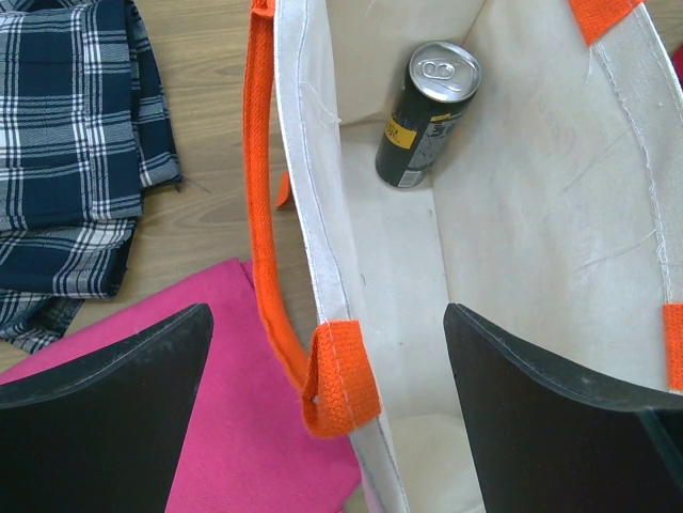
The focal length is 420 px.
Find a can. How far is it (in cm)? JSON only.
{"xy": [442, 79], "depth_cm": 30.8}
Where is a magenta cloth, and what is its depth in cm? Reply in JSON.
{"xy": [250, 459], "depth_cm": 33.7}
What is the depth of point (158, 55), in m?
0.453
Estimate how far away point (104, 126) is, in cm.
37.6
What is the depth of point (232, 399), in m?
0.345
